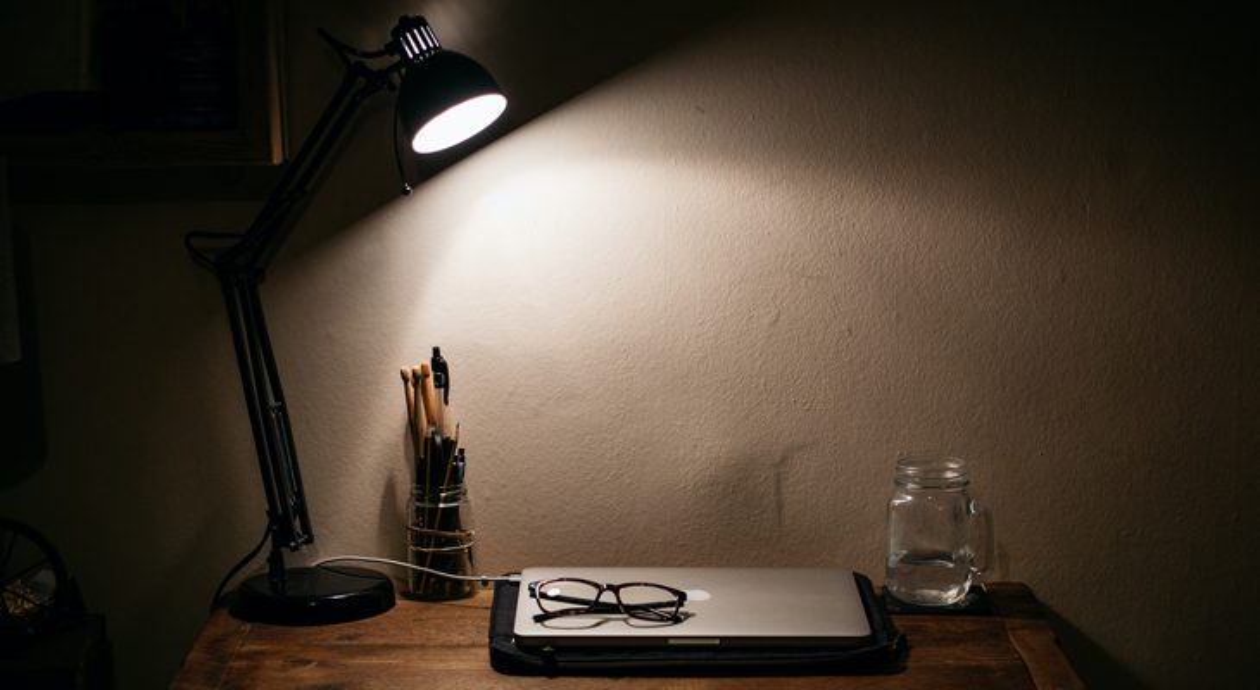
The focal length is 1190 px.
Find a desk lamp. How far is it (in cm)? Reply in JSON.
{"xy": [428, 126], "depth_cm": 105.8}
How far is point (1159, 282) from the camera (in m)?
1.164
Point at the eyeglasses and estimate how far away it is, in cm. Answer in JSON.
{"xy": [591, 602], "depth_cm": 106.0}
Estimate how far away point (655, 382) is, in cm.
118.9
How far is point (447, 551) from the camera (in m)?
1.146
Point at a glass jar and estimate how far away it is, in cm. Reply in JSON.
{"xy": [936, 532], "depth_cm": 116.0}
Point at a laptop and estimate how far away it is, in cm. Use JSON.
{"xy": [706, 609], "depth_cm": 105.1}
